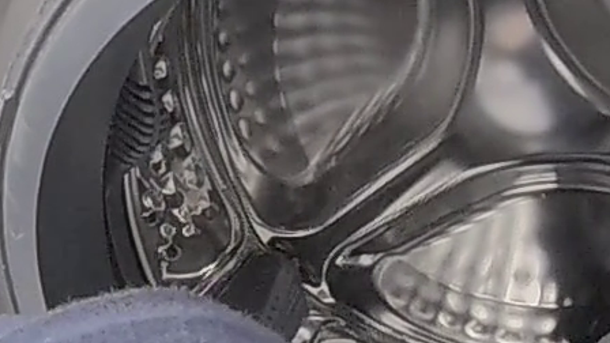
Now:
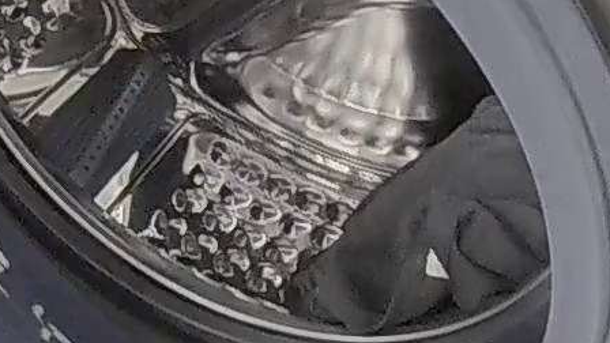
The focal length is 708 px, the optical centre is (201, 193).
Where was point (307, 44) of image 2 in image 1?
[441, 240]
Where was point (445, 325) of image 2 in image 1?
out of view
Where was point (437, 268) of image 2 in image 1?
out of view
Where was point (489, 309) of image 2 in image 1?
out of view
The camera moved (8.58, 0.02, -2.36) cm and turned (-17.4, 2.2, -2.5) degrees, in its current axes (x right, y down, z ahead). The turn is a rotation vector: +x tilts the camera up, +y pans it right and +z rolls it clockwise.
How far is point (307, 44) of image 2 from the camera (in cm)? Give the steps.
Match in image 1: (441, 240)
Lens distortion: too large to triangulate
Estimated depth ≈ 52.6 cm
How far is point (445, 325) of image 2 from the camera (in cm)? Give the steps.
Match in image 1: out of view, so can't triangulate
Estimated depth ≈ 30.1 cm
